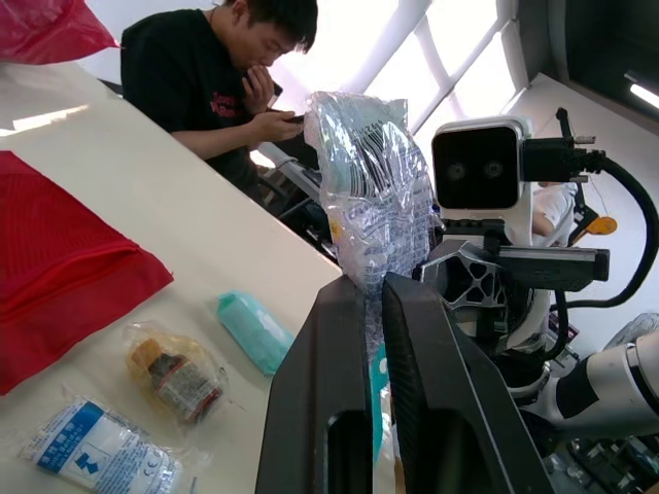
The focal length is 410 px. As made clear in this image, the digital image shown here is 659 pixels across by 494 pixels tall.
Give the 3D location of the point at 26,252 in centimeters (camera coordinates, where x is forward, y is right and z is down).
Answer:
(25.6, -19.7, 0.2)

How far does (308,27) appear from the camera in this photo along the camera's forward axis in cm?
88.4

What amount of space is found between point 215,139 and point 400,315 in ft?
3.00

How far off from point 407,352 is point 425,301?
0.01 meters

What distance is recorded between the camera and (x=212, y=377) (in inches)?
10.54

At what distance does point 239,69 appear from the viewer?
94.2 centimetres

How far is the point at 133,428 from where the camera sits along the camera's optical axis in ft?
0.69

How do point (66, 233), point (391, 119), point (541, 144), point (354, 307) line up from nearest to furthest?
point (354, 307), point (391, 119), point (541, 144), point (66, 233)

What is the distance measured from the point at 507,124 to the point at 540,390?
26.4cm

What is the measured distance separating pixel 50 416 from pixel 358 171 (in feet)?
0.69

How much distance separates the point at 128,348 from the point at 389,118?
0.772 feet

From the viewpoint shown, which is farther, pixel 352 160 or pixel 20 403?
pixel 20 403

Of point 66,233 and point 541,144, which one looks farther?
point 66,233

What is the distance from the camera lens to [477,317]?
0.16m

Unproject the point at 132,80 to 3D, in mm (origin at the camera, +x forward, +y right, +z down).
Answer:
(877, -439, -371)

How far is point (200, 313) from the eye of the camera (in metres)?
0.35

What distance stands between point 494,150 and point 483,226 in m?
0.04

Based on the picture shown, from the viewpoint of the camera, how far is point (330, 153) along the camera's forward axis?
100mm

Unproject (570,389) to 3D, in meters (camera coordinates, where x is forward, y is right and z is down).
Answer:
(0.333, 0.199, 0.117)

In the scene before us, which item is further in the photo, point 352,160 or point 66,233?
point 66,233

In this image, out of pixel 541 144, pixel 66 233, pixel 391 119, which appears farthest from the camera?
pixel 66 233

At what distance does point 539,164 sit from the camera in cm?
18.0

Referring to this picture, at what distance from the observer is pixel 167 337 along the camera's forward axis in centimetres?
27.5
